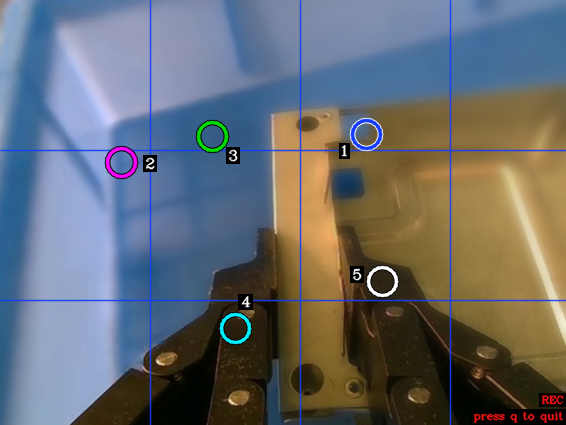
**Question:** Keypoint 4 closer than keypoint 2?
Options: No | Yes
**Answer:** Yes

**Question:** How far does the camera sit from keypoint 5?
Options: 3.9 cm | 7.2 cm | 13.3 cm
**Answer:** 13.3 cm

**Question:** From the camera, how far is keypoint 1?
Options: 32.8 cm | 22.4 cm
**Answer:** 22.4 cm

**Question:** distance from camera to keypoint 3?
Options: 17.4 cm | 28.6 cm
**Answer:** 28.6 cm

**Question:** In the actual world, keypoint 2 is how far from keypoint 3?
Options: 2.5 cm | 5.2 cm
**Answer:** 5.2 cm

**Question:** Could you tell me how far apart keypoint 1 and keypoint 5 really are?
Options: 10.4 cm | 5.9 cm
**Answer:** 10.4 cm

